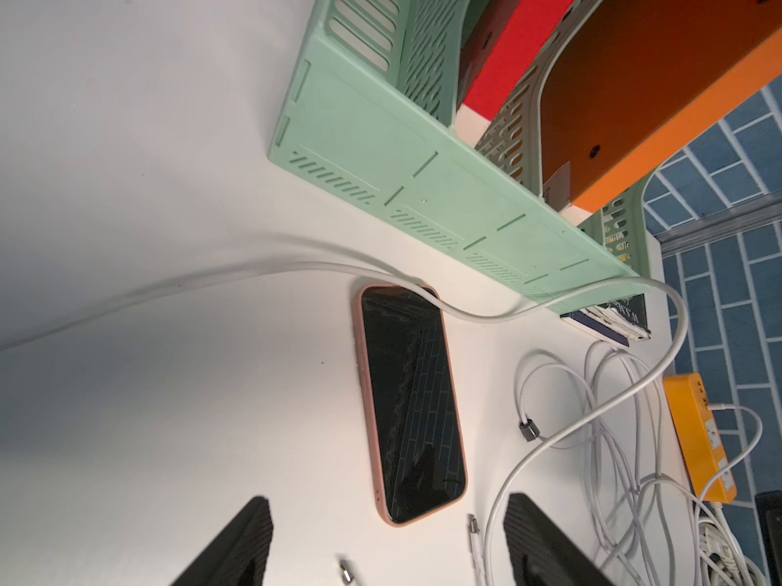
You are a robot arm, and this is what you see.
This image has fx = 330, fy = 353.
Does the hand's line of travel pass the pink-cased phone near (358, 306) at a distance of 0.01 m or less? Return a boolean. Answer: false
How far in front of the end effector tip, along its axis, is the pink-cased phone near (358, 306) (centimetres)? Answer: 13.7 cm
